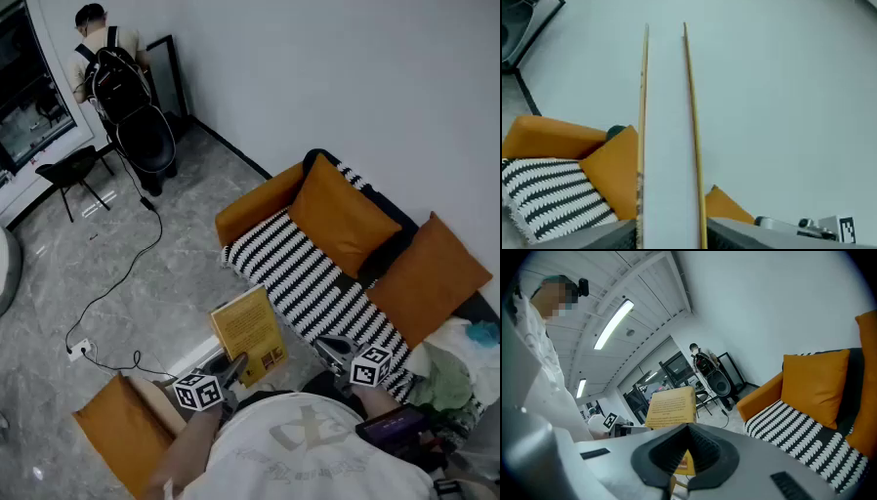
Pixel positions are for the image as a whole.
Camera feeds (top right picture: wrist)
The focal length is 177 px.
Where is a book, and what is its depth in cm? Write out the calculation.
Location: (669, 175)
Edges: (638, 214), (706, 212)
Size in pixels = sqrt((706 - 638)**2 + (214 - 212)**2) = 68 px
True size ~ 3.8 cm
Depth = focal length * true size / size in pixels = 177 * 3.8 / 68 = 9.9 cm
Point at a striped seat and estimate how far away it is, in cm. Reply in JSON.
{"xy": [550, 193], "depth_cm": 61.5}
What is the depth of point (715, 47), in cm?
114.4
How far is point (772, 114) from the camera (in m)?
1.024
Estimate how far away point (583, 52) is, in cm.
139.5
